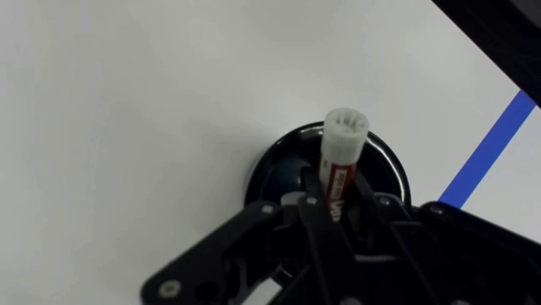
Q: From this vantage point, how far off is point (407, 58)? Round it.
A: approx. 30 cm
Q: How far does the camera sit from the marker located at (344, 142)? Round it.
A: approx. 13 cm
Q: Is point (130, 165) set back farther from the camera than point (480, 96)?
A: no
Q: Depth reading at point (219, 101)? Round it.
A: approx. 27 cm
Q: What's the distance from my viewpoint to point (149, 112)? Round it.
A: approx. 26 cm
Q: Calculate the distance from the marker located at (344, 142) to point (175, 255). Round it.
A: approx. 20 cm
